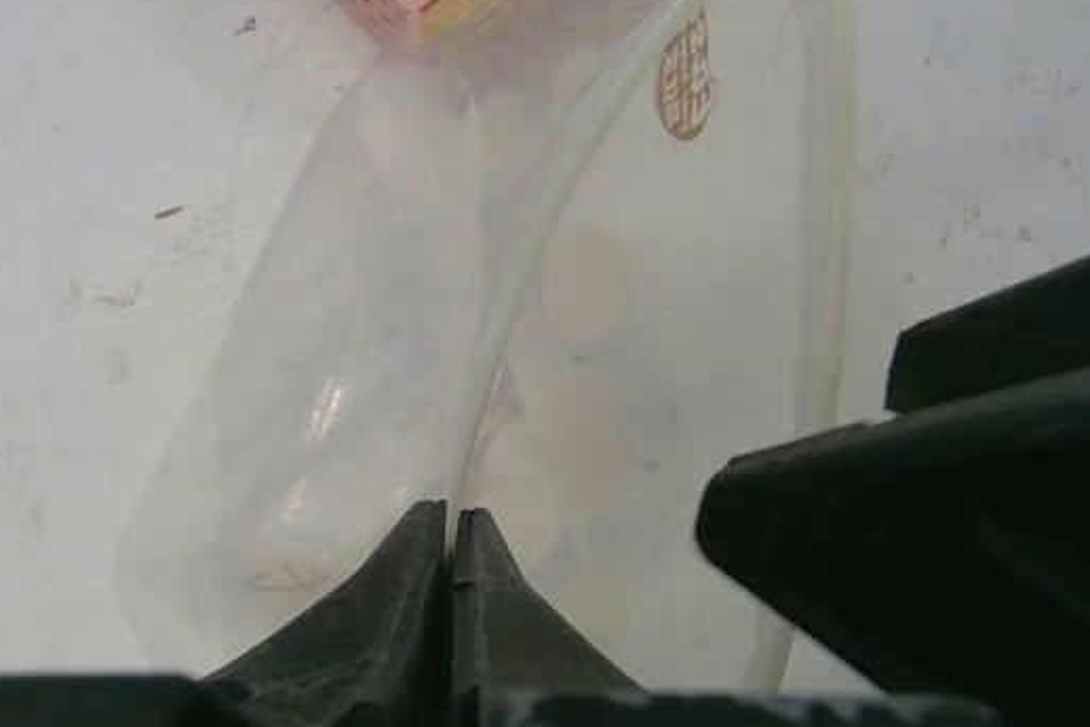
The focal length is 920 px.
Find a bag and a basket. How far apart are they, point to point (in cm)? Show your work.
Bag: at (538, 327), depth ≈ 37.0 cm
Basket: at (382, 5), depth ≈ 33.8 cm
Offset in the image plane ≈ 13.1 cm
Depth offset = 37.0 − 33.8 = 3.2 cm
Distance = √(offset in the image plane² + depth offset²) = √(13.1² + 3.2²) = 13.5 cm
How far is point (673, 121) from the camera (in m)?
0.38
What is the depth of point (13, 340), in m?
0.38
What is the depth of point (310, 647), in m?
0.09
